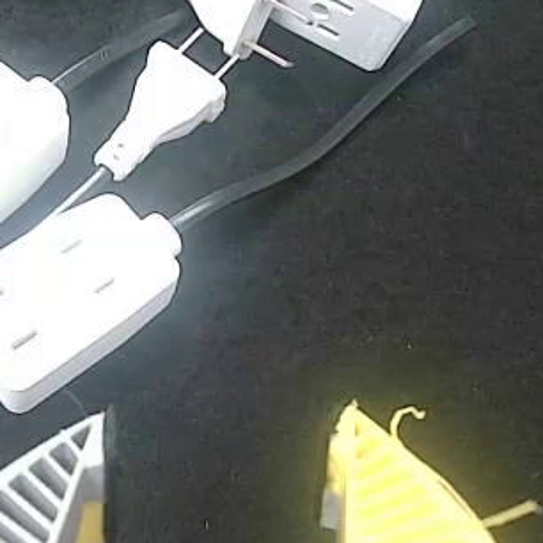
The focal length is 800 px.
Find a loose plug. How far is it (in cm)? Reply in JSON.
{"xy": [162, 94], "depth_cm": 21.1}
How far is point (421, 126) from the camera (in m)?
0.241
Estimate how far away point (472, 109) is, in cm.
24.9
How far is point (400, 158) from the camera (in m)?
0.234
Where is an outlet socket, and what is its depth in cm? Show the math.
Location: (59, 302)
Endpoints: (28, 232), (109, 353)
Size in pixels = √((109 - 28)² + (353 - 232)²) = 146 px
True size ≈ 3.2 cm
Depth = focal length × true size / size in pixels = 800 × 3.2 / 146 = 17.5 cm
